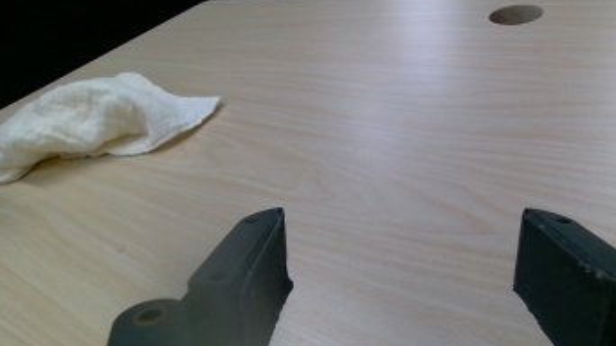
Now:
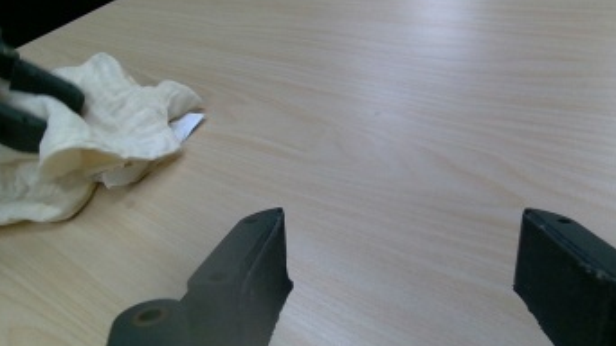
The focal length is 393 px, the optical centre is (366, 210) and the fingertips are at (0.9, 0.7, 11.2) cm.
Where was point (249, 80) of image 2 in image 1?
[235, 124]
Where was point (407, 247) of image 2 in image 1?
[384, 278]
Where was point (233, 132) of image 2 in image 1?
[218, 175]
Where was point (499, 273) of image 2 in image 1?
[471, 298]
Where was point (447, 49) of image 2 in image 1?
[420, 86]
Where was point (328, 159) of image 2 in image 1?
[308, 196]
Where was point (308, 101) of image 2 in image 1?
[290, 142]
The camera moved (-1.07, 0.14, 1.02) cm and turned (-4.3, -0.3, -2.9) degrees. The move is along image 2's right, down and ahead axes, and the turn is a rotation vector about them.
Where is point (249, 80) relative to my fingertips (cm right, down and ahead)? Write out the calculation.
In image 1: (235, 124)
Lens distortion: small
Without the rotation = (235, 124) rotated by (4.3, 0.3, 2.9) degrees = (240, 86)
Disparity in x = 240 - 249 = -9 px, too small to triangulate
Depth by eye ≈ 31.5 cm
Right of the camera = (x - centre x) · depth / focal length = (249 - 366) · 31.5 / 393 = -9.4 cm
Down from the camera = (y - centre y) · depth / focal length = (80 - 210) · 31.5 / 393 = -10.4 cm
From the fingertips = (right, down, depth) - fingertips = (-9.4, -10.4, 31.5) - (0.9, 0.7, 11.2) = (-10.3, -11.1, 20.3) cm
Is that point where the fingertips would close? no
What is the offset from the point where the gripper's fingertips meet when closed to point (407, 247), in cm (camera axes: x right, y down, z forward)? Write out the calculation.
In image 1: (384, 278)
Lens distortion: small
Without the rotation = (384, 278) rotated by (4.3, 0.3, 2.9) degrees = (383, 249)
Disparity in x = 383 - 407 = -24 px
Pixels from centre = 383 - 366 = 17 px
Depth = (focal length · move right - pixels from centre · move ahead) / disparity = (393 · (-1.07) - 17 · 1.02) / (-24) = (-420.51 - 17.34) / (-24) = -437.85 / (-24) = 18.2 cm
Right of the camera = (x - centre x) · depth / focal length = (407 - 366) · 18.2 / 393 = 1.9 cm
Down from the camera = (y - centre y) · depth / focal length = (247 - 210) · 18.2 / 393 = 1.7 cm
From the fingertips = (right, down, depth) - fingertips = (1.9, 1.7, 18.2) - (0.9, 0.7, 11.2) = (1.0, 1.0, 7.0) cm
Is that point where the fingertips would close? no
